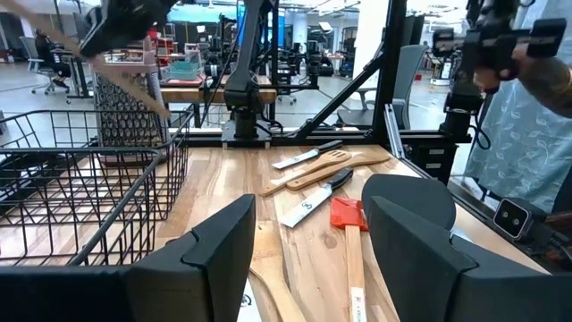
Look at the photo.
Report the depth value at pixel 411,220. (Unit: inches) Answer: Roughly 3 inches.
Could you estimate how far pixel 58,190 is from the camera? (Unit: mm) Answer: That's 492 millimetres.
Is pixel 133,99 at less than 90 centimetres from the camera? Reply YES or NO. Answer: YES.
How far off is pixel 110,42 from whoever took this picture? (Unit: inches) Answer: It's 16 inches away.
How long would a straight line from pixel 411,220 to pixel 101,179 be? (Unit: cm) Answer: Looks like 62 centimetres.
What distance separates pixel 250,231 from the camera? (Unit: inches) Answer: The depth is 4 inches.
